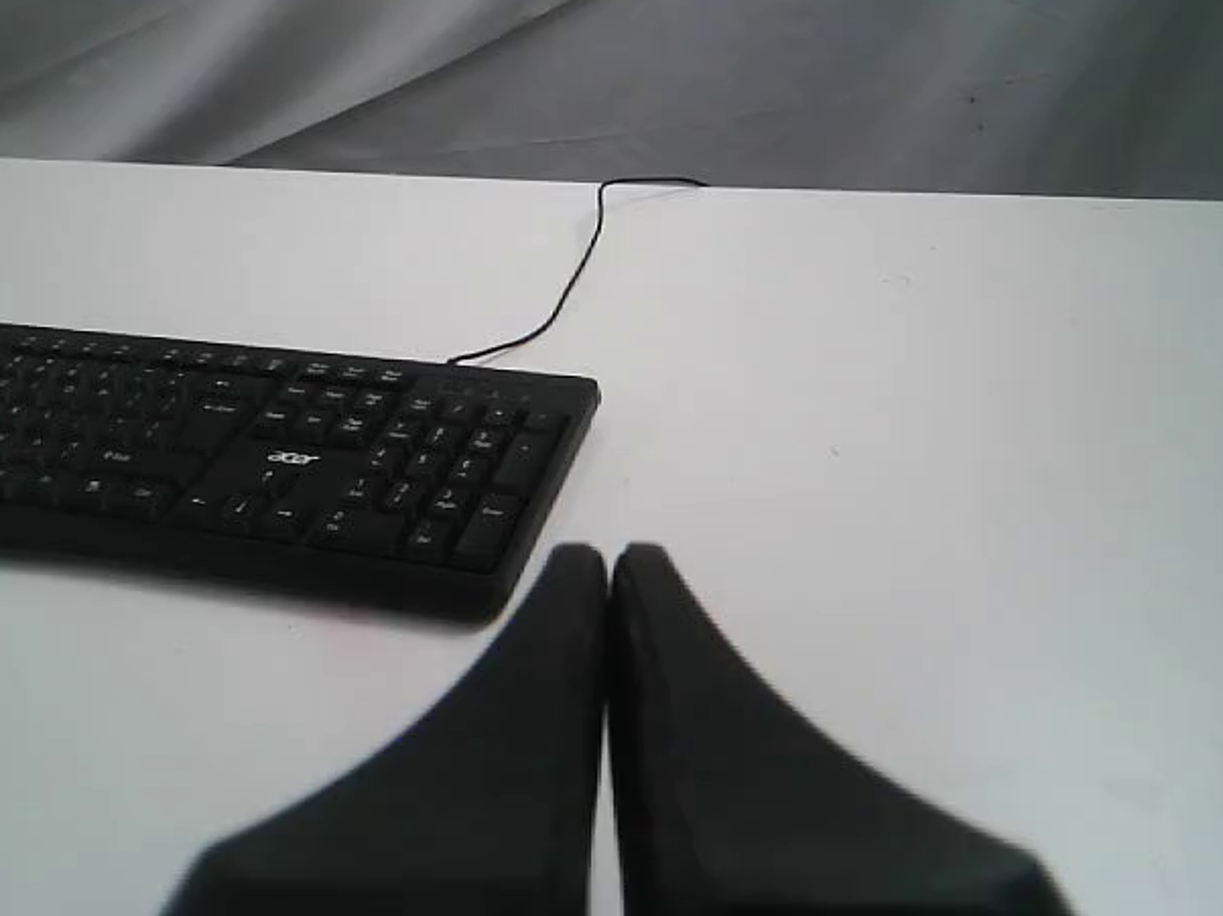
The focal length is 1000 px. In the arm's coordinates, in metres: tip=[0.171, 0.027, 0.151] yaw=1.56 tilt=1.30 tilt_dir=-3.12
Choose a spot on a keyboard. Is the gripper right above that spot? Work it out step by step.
Keyboard: at (254, 460)
Spot straight below the gripper: below the picture
Offset right in the picture ~ -0.156 m
Offset up in the picture ~ 0.244 m
Picture right, in the arm's axes = (cos(yaw), sin(yaw)) = (cos(1.56), sin(1.56)) = (0.011, 1.000)
Picture up, in the arm's axes = (-sin(yaw), cos(yaw)) = (-1.000, 0.011)
Move = offset right * picture right + offset up * picture up = -0.156 * (0.011, 1.000) + 0.244 * (-1.000, 0.011) = (-0.246, -0.153) m
Target = tip + move = (0.171, 0.027) + (-0.246, -0.153) = (-0.075, -0.126) m
Length of the move = sqrt((-0.246)**2 + (-0.153)**2) = 0.290 m
Lined up (within 0.02 m)? 0.290 >= 0.02, so no
